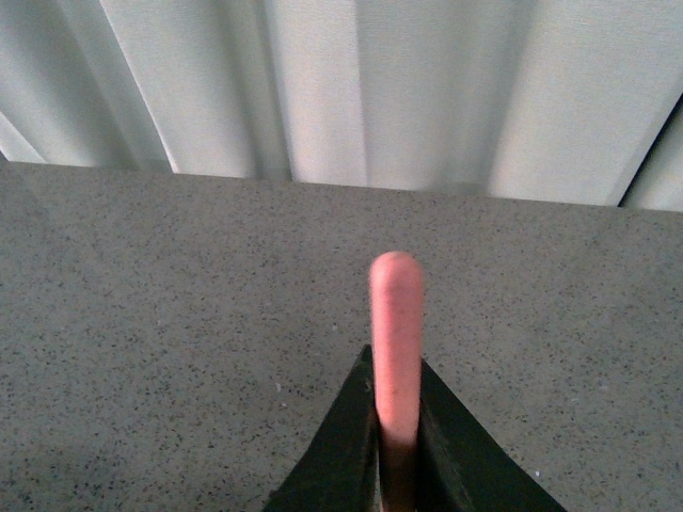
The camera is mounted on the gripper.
**Question:** Which of the two, the spot at pixel (554, 450) or the spot at pixel (647, 284), is further from the camera?
**Answer:** Of the spot at pixel (554, 450) and the spot at pixel (647, 284), the one farther from the camera is the spot at pixel (647, 284).

**Question:** Any idea how far the spot at pixel (143, 67) is from the spot at pixel (434, 287)? Give it in centimetres.
**Answer:** distance from the spot at pixel (143, 67) to the spot at pixel (434, 287) is roughly 28.5 centimetres

**Question:** From where this photo was taken, how far away is the spot at pixel (358, 44)? Give it in centimetres.
**Answer:** The spot at pixel (358, 44) has a depth from the camera of 28.7 centimetres.

**Question:** In this photo, does the spot at pixel (143, 67) lie less than 24 centimetres from the point the shot was taken from? (Y/N)
**Answer:** N

**Question:** How much is the distance from the spot at pixel (647, 284) to the spot at pixel (358, 44)? Give it in centimetres.
**Answer:** Taking depth into account, the spot at pixel (647, 284) and the spot at pixel (358, 44) are 27.2 centimetres apart.

**Question:** how far away is the spot at pixel (554, 450) from the spot at pixel (607, 250)
Give it in centimetres.
**Answer:** From the spot at pixel (607, 250) to the spot at pixel (554, 450) it is 17.5 centimetres.

**Question:** How far back from the lens is the spot at pixel (607, 250)? Give it in centimetres.
**Answer:** Along the camera's viewing axis, the spot at pixel (607, 250) is 33.4 centimetres out.

**Question:** Depth to the spot at pixel (434, 287), please. Give it in centimetres.
**Answer:** The spot at pixel (434, 287) appears at a camera distance of 31.8 centimetres.

